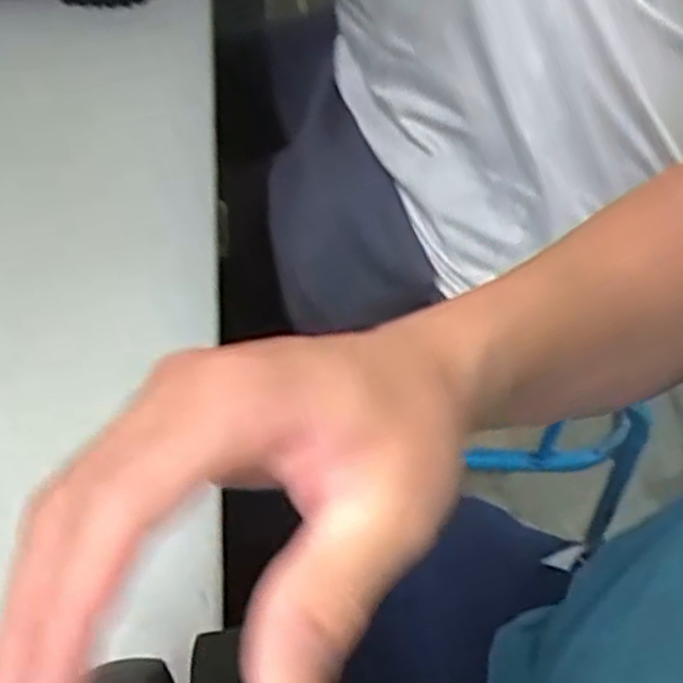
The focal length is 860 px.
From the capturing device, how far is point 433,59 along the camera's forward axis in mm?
603

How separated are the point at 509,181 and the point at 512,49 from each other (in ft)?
0.271

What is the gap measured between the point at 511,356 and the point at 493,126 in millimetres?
342

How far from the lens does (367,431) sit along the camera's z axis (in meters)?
0.229

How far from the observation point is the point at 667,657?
12.35 inches

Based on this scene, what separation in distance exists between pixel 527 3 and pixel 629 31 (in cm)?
8.2

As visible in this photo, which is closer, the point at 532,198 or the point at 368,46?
the point at 532,198

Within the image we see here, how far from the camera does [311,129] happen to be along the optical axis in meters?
0.755

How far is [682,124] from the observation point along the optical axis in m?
0.637

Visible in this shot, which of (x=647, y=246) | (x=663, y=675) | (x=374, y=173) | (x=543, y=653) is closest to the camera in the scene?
(x=663, y=675)

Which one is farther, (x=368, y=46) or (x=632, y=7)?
(x=368, y=46)

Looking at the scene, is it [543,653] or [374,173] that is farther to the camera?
[374,173]

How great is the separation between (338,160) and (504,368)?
430mm

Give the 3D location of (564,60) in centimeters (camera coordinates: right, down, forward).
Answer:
(14.1, -17.6, 57.4)

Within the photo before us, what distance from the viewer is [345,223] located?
0.643 m

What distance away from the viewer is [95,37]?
0.647 meters

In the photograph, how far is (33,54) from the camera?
0.663 metres

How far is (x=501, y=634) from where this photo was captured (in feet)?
1.608

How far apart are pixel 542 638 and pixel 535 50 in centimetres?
36.0

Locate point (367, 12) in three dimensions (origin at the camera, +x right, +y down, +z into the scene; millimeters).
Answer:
(19, -245, 681)

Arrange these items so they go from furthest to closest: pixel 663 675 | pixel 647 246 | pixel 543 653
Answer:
pixel 543 653
pixel 647 246
pixel 663 675

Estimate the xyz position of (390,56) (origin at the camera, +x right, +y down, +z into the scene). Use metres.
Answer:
(0.035, -0.205, 0.655)

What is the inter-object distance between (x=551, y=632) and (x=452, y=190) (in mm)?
323
